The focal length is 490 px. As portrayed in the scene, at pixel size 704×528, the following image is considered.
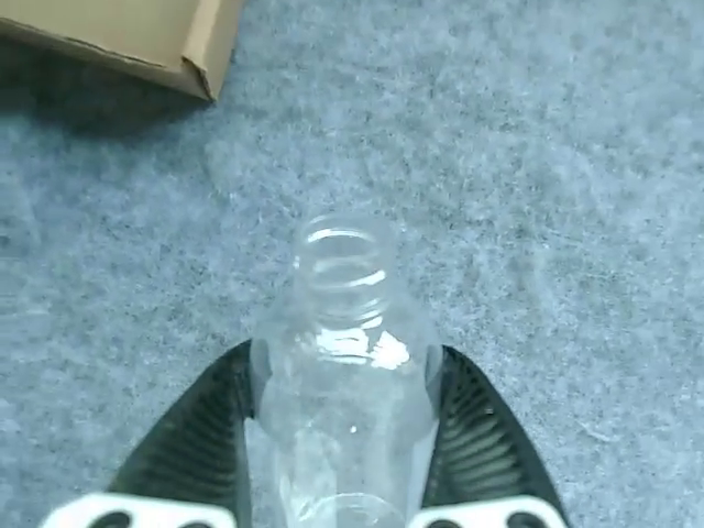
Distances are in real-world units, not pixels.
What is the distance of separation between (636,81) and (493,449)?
0.583ft

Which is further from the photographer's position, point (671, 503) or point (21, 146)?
point (671, 503)

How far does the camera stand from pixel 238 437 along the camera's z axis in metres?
0.096

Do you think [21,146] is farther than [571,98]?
No

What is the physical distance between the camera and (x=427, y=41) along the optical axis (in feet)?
0.622

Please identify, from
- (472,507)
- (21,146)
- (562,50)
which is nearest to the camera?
(472,507)

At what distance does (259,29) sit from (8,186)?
0.104 meters

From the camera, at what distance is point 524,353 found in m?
0.201

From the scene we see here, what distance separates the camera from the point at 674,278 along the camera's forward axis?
206 mm

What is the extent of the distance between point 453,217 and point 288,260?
6.6cm

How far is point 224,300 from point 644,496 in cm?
19.3

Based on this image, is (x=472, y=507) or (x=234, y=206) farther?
(x=234, y=206)

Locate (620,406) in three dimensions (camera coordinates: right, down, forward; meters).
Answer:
(0.106, 0.059, 0.207)

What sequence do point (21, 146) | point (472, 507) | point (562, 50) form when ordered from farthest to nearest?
point (562, 50)
point (21, 146)
point (472, 507)

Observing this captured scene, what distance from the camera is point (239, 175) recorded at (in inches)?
7.12

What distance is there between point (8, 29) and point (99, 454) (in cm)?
14.6

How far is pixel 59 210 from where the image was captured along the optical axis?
0.176 meters

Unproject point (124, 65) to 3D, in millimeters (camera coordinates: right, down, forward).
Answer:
(-73, -60, 151)

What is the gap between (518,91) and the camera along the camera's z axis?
0.195 metres

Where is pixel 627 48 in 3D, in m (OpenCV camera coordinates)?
(0.106, -0.087, 0.200)

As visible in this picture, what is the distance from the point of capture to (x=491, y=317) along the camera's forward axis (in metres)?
0.198

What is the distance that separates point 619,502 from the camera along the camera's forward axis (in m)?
0.210
